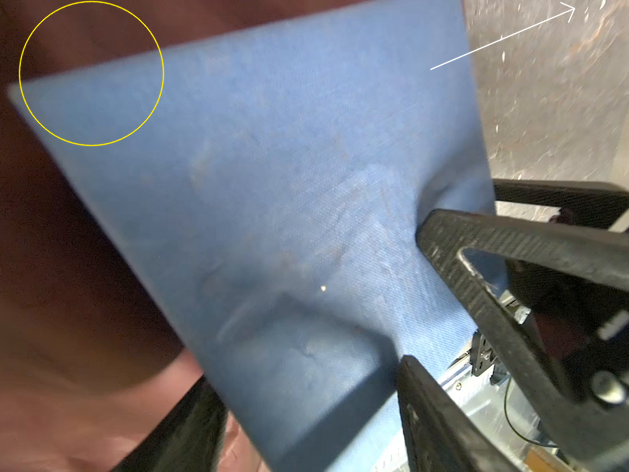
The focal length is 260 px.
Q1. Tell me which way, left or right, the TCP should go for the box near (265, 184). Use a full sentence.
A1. To line up with the box near (265, 184), the gripper must shift left.

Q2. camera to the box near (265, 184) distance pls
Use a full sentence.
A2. Along the camera's viewing axis, the box near (265, 184) is 6.5 centimetres out.

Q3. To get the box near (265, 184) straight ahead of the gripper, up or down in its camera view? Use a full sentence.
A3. In the camera picture, the jaws need to travel toward the box near (265, 184) by going up.

